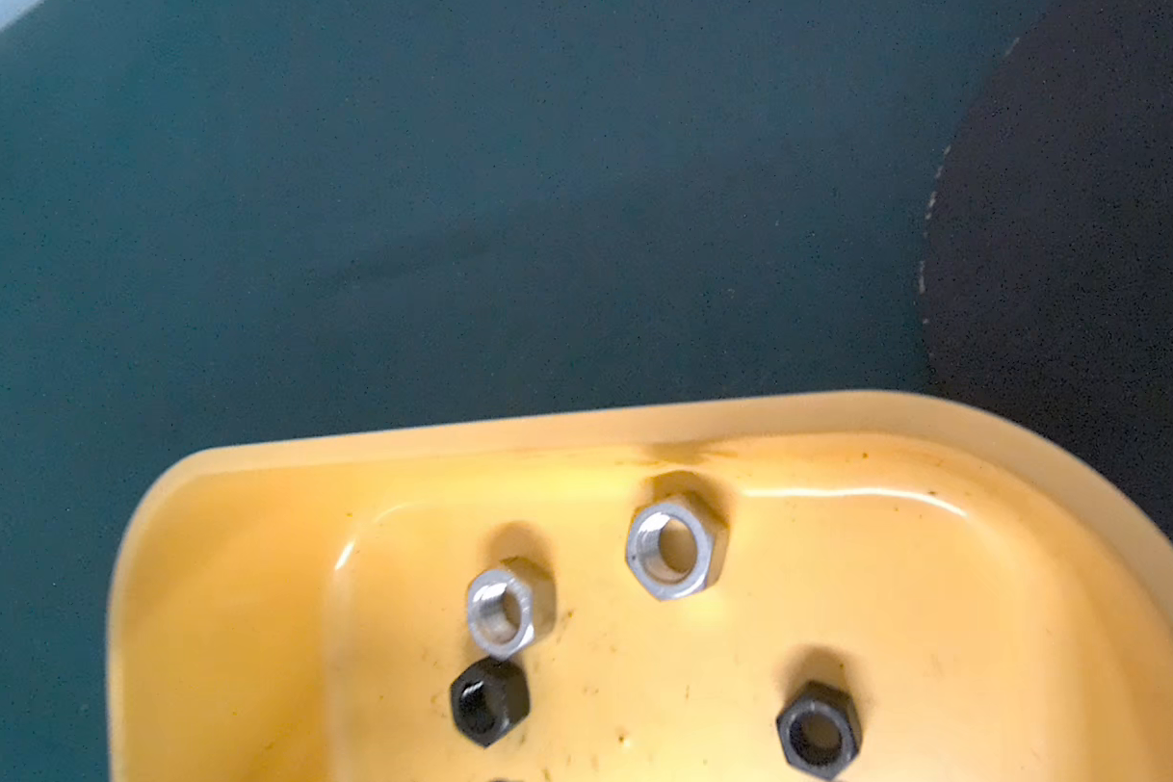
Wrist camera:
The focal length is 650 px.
Which direction, right or left, would you tug the large black nut seen at column 819, row 723 to get it nearer the middle of the image?
A: left
B: right
A
If the picture were mirrored top-to-bottom, would the large black nut seen at column 819, row 723 then sit nearer the bottom edge than the small silver nut seen at column 677, row 531?
A: no
B: yes
A
After the wrist spins the camera 180 degrees about its viewing axis, where does the large black nut seen at column 819, row 723 appear, left or right?
A: right
B: left
B
